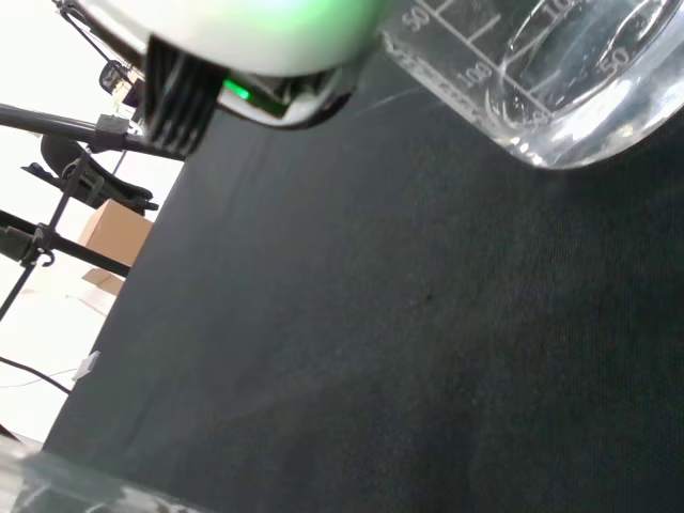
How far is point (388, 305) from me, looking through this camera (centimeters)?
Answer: Approx. 19.3 centimeters
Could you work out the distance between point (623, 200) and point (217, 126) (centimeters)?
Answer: Approx. 51.6 centimeters
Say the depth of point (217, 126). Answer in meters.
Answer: Approx. 0.609 meters
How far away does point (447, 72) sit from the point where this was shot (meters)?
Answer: Approx. 0.138 meters
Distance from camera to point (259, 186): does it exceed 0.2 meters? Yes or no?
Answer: Yes
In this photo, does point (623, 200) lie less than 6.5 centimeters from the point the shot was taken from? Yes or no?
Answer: No
